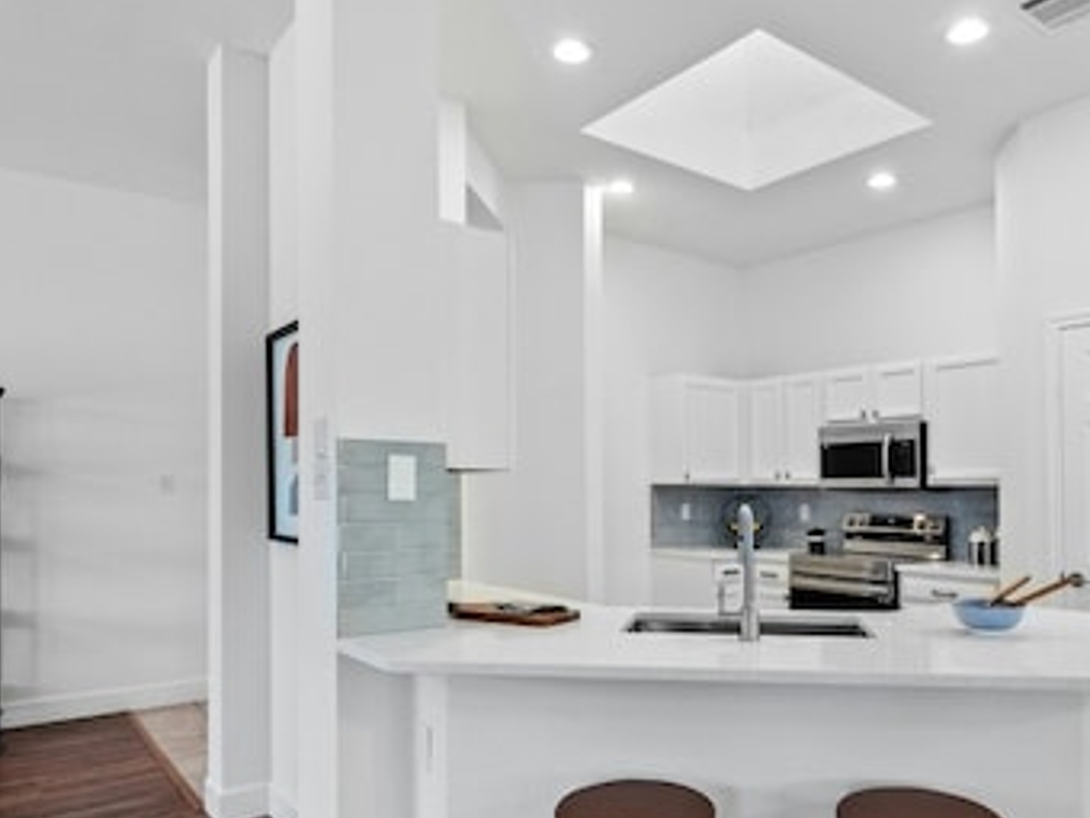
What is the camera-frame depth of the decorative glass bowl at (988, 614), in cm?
243.2
